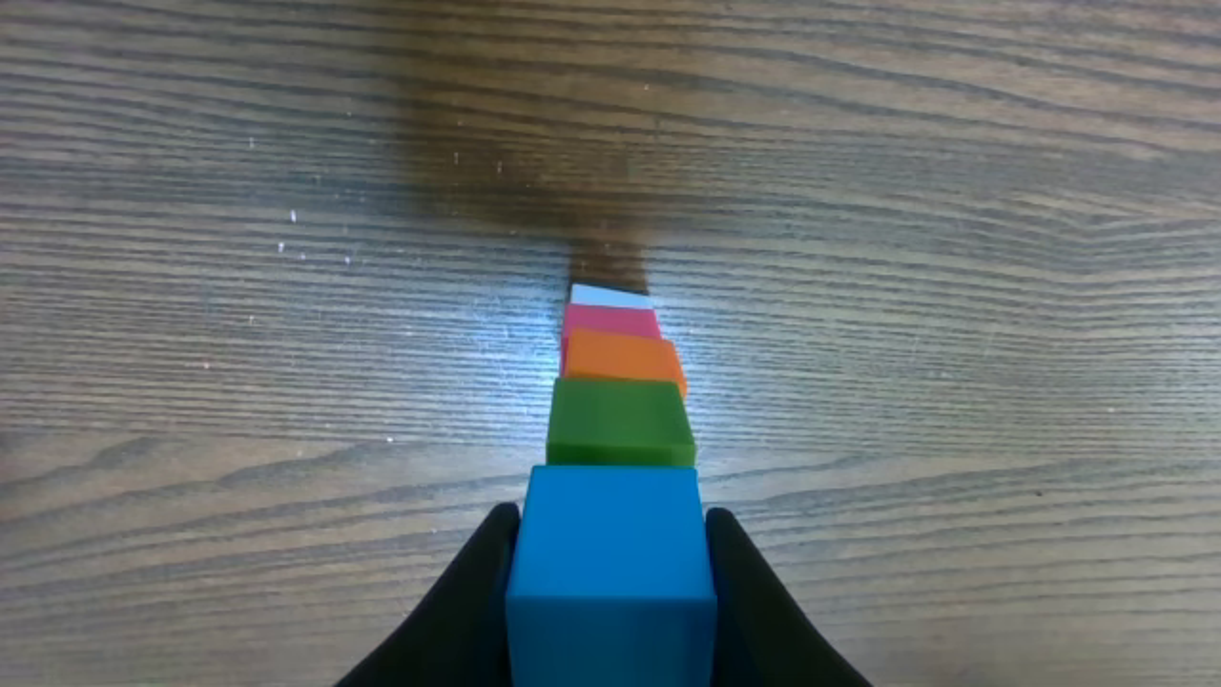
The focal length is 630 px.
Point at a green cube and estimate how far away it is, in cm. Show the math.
Position in the image: (620, 426)
Edge pixels: (550, 421), (688, 423)
Apparent size = √((688 − 550)² + (423 − 421)²) = 138 px
True size ≈ 2.6 cm
Distance from the camera = focal length × true size / apparent size = 630 × 2.6 / 138 = 11.9 cm
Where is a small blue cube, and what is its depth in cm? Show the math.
Position in the image: (613, 598)
Edge pixels: (510, 576), (710, 576)
Apparent size = 710 − 510 = 200 px
True size ≈ 2.5 cm
Distance from the camera = focal length × true size / apparent size = 630 × 2.5 / 200 = 7.9 cm
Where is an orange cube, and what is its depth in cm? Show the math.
Position in the image: (607, 355)
Edge pixels: (568, 350), (679, 368)
Apparent size = √((679 − 568)² + (368 − 350)²) = 112 px
True size ≈ 2.6 cm
Distance from the camera = focal length × true size / apparent size = 630 × 2.6 / 112 = 14.6 cm
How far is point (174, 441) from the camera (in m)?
0.218
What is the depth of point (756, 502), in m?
0.236
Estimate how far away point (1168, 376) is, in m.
0.223
